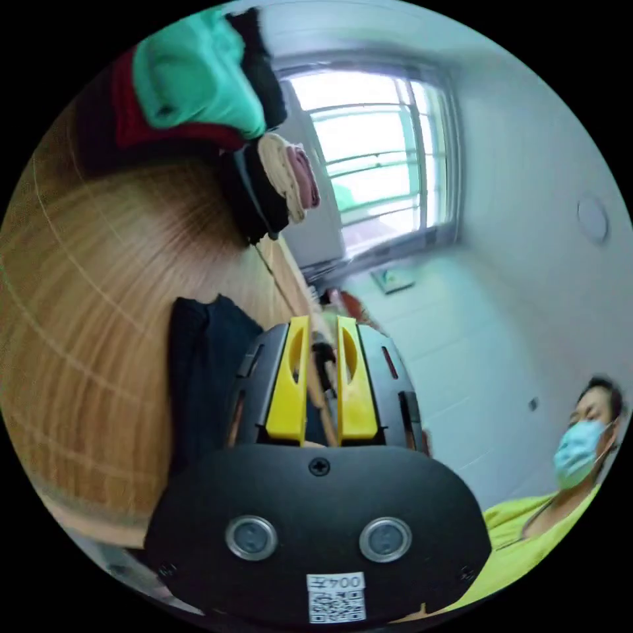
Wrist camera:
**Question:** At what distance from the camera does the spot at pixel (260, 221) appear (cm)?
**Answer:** 62.1

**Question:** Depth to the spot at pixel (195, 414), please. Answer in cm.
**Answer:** 19.6

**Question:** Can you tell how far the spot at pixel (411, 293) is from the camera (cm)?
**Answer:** 275.5

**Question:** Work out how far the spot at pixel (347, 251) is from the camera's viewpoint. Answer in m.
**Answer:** 3.243

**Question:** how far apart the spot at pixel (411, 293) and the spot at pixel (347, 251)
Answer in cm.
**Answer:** 136.3

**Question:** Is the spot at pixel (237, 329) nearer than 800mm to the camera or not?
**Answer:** Yes.

